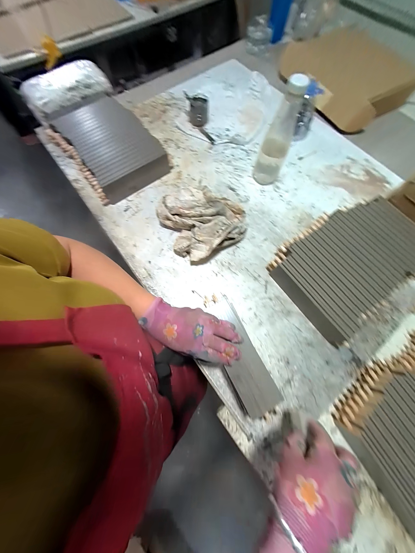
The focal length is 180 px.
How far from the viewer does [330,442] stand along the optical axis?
0.247 meters

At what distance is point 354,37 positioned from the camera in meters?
0.591

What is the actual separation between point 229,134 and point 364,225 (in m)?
0.523

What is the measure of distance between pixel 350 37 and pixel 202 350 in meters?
1.087

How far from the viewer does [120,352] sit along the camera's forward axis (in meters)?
0.195

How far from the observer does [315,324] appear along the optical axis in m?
0.419

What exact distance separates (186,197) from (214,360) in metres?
0.365

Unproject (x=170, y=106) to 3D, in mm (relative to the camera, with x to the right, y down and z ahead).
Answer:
(-147, -678, 709)

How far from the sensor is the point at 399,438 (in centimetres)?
32.0

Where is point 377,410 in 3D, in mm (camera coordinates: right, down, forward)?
(319, 252, 335)

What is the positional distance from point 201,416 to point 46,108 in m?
1.677

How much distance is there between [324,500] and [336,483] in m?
0.023

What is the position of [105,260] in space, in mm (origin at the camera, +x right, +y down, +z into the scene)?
(-188, -30, 327)

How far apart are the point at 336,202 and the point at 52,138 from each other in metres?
0.921

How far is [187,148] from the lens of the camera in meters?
0.622

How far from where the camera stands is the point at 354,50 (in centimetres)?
62.3

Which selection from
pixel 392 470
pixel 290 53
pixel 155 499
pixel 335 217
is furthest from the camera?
pixel 155 499

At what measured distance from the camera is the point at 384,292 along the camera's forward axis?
394 mm

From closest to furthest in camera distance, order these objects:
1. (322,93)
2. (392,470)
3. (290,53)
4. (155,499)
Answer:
(392,470) < (322,93) < (290,53) < (155,499)

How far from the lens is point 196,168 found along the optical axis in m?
0.588

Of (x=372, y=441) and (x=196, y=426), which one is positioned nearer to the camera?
(x=372, y=441)

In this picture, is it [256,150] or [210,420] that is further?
[210,420]

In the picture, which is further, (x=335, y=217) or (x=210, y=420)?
(x=210, y=420)
